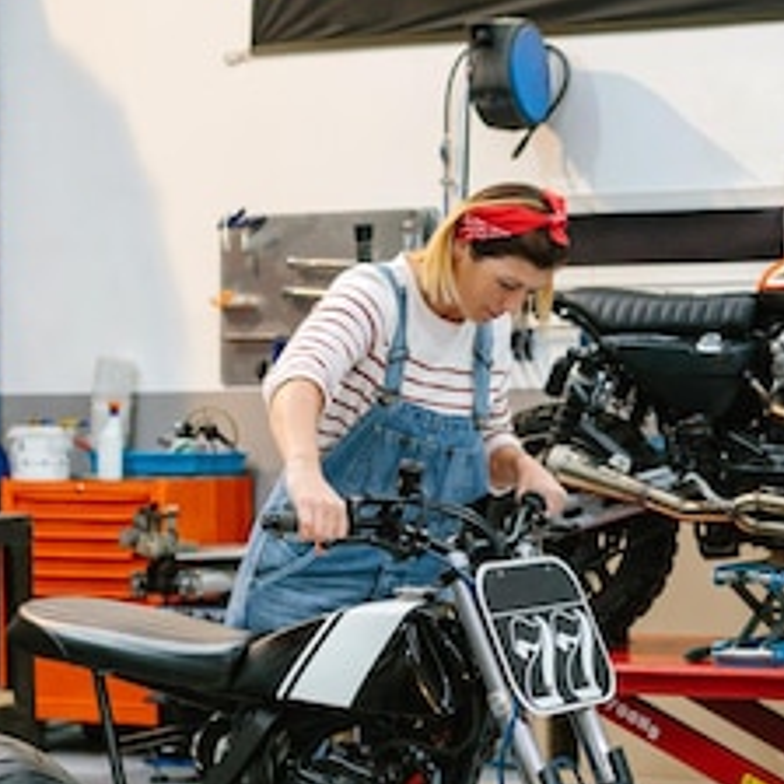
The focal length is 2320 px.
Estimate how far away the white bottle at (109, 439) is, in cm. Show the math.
Edge pixels: (109, 400), (109, 479)
Physical size ≈ 27.9 cm
Size in the image = 479 - 400 = 79 px
Depth = focal length · physical size / size in the image = 2320 · 27.9 / 79 = 819.3 cm
